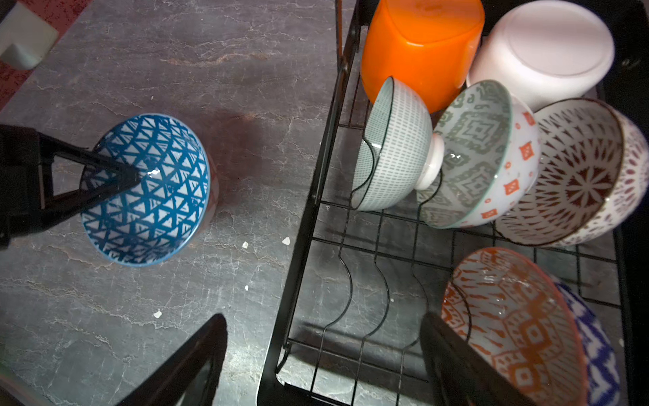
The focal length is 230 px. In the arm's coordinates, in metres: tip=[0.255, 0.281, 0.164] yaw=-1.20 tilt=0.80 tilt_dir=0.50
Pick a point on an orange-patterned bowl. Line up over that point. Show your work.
Orange-patterned bowl: at (520, 326)
Where the gripper would land: (338, 298)
Error right in the picture ≈ 0.148 m
Error up in the picture ≈ -0.017 m
Picture right, in the arm's axes = (cos(yaw), sin(yaw)) = (cos(-1.20), sin(-1.20)) = (0.362, -0.932)
Picture up, in the arm's axes = (-sin(yaw), cos(yaw)) = (0.932, 0.362)
Move = error right × picture right + error up × picture up = 0.148 × (0.362, -0.932) + (-0.017) × (0.932, 0.362) = (0.038, -0.144) m
New position = tip + move = (0.255, 0.281) + (0.038, -0.144) = (0.293, 0.137) m
Distance to move = √(0.038² + (-0.144)²) = 0.149 m
Lined up already (within 0.02 m)? 0.149 ≥ 0.02, so no
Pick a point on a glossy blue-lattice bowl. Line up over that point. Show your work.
Glossy blue-lattice bowl: at (150, 196)
Where the gripper would land: (338, 298)
Error right in the picture ≈ -0.179 m
Error up in the picture ≈ 0.092 m
Picture right, in the arm's axes = (cos(yaw), sin(yaw)) = (cos(-1.20), sin(-1.20)) = (0.362, -0.932)
Picture up, in the arm's axes = (-sin(yaw), cos(yaw)) = (0.932, 0.362)
Move = error right × picture right + error up × picture up = -0.179 × (0.362, -0.932) + 0.092 × (0.932, 0.362) = (0.021, 0.200) m
New position = tip + move = (0.255, 0.281) + (0.021, 0.200) = (0.276, 0.481) m
Distance to move = √(0.021² + 0.200²) = 0.201 m
Lined up already (within 0.02 m)? 0.201 ≥ 0.02, so no
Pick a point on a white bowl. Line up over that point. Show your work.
White bowl: at (548, 46)
Where the gripper would land: (338, 298)
Error right in the picture ≈ 0.202 m
Error up in the picture ≈ 0.206 m
Picture right, in the arm's axes = (cos(yaw), sin(yaw)) = (cos(-1.20), sin(-1.20)) = (0.362, -0.932)
Picture up, in the arm's axes = (-sin(yaw), cos(yaw)) = (0.932, 0.362)
Move = error right × picture right + error up × picture up = 0.202 × (0.362, -0.932) + 0.206 × (0.932, 0.362) = (0.265, -0.114) m
New position = tip + move = (0.255, 0.281) + (0.265, -0.114) = (0.520, 0.167) m
Distance to move = √(0.265² + (-0.114)²) = 0.288 m
Lined up already (within 0.02 m)? 0.288 ≥ 0.02, so no
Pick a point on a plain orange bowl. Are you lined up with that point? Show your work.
Plain orange bowl: at (421, 46)
Where the gripper would land: (338, 298)
Error right in the picture ≈ 0.082 m
Error up in the picture ≈ 0.194 m
Picture right, in the arm's axes = (cos(yaw), sin(yaw)) = (cos(-1.20), sin(-1.20)) = (0.362, -0.932)
Picture up, in the arm's axes = (-sin(yaw), cos(yaw)) = (0.932, 0.362)
Move = error right × picture right + error up × picture up = 0.082 × (0.362, -0.932) + 0.194 × (0.932, 0.362) = (0.210, -0.006) m
New position = tip + move = (0.255, 0.281) + (0.210, -0.006) = (0.465, 0.275) m
Distance to move = √(0.210² + (-0.006)²) = 0.210 m
Lined up (within 0.02 m)? 0.210 ≥ 0.02, so no
